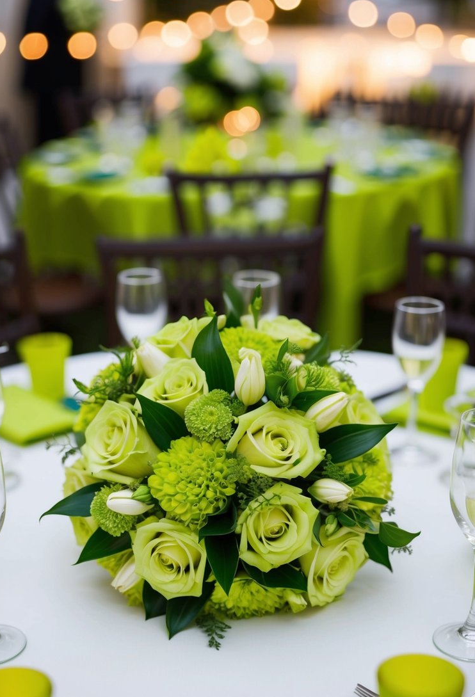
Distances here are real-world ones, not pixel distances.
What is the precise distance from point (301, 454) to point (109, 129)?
3075 millimetres

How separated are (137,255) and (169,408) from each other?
41.8 inches

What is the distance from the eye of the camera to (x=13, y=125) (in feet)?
24.9

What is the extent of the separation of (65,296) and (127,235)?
32cm

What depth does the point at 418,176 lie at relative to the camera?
350 cm

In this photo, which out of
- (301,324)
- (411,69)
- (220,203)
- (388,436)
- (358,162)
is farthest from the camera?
(411,69)

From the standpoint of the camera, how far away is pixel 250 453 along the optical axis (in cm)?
88

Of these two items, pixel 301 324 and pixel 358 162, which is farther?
pixel 358 162

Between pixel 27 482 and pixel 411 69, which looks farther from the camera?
pixel 411 69

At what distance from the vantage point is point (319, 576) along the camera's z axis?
93 cm

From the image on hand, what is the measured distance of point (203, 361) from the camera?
949mm

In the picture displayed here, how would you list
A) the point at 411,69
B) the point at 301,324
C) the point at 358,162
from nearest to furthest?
the point at 301,324 < the point at 358,162 < the point at 411,69

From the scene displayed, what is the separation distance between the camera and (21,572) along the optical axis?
1.03 m

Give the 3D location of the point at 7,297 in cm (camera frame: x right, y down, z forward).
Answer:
(-81, -18, 312)

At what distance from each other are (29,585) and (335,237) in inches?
91.1

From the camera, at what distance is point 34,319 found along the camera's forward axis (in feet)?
7.09

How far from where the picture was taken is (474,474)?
2.72 feet

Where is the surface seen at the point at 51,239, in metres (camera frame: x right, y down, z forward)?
(-0.74, -0.43, 3.52)

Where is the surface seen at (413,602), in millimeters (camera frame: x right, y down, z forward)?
(194, 279, 972)

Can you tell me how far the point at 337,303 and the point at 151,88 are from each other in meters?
4.55

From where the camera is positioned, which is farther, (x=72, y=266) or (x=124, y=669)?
(x=72, y=266)

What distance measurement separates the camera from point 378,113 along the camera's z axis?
206 inches

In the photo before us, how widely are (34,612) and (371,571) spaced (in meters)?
0.39
